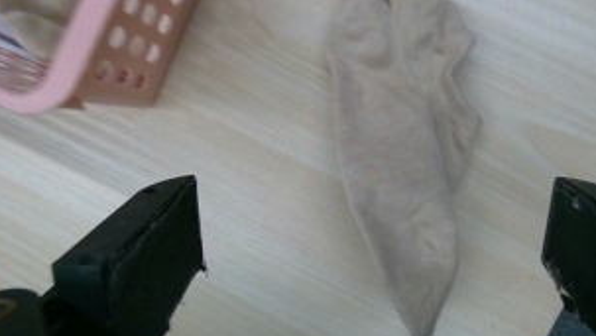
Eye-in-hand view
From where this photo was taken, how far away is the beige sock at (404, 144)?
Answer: 8.3 inches
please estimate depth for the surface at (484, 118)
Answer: 8.1 inches
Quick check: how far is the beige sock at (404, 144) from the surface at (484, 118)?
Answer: 1.7 inches
